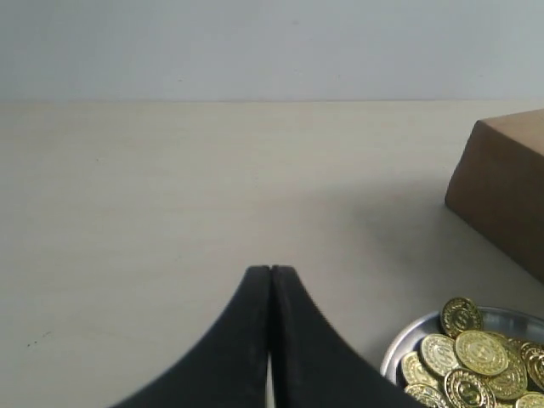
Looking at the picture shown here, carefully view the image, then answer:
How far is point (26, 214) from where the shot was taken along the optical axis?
1.362ft

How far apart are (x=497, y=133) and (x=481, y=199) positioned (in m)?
0.07

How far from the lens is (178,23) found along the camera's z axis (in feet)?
1.95

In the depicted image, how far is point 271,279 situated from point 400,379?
225 millimetres

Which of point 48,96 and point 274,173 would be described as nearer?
point 274,173

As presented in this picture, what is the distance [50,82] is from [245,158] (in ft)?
1.07

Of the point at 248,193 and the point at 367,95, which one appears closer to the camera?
the point at 248,193

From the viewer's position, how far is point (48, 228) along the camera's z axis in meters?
0.40

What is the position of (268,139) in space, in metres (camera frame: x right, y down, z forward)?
(-0.003, -0.062, 0.571)

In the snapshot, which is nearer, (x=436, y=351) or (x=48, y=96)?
(x=436, y=351)

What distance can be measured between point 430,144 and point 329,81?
0.19 m

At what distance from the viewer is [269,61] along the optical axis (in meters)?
0.65

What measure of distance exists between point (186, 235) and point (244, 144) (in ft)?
0.63

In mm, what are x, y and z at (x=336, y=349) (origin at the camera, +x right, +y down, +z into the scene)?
(12, 30, 76)

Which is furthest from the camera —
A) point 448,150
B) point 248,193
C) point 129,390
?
point 448,150

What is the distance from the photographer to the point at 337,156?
1.787ft

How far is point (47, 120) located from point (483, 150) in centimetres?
54.6

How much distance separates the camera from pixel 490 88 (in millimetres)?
730

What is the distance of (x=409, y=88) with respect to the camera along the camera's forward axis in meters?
0.71

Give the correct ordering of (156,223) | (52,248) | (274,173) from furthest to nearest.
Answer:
1. (274,173)
2. (156,223)
3. (52,248)

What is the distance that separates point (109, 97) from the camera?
2.117 feet

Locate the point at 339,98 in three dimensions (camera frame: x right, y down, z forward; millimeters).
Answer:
(116, -145, 700)

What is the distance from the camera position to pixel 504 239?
1.318 ft
